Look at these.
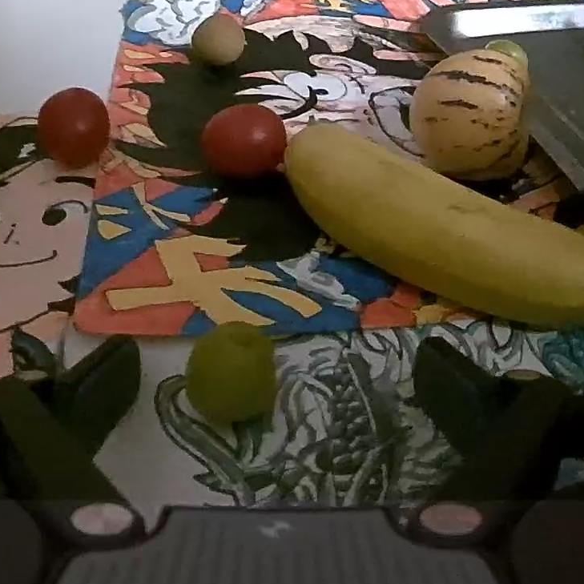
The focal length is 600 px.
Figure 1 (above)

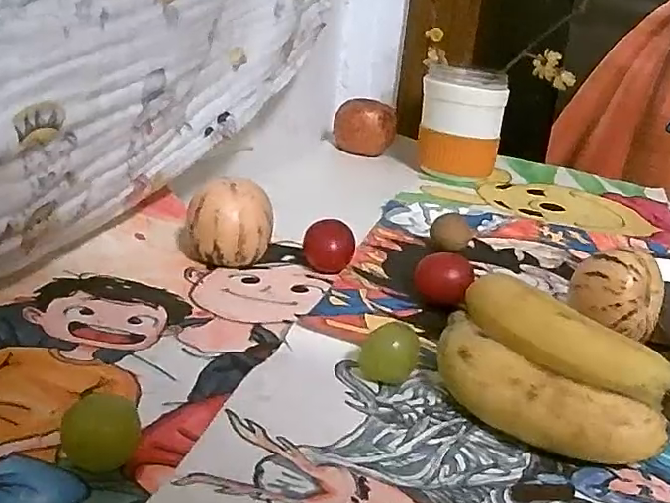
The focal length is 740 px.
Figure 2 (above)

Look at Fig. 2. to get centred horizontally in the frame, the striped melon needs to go right.
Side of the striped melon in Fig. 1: right.
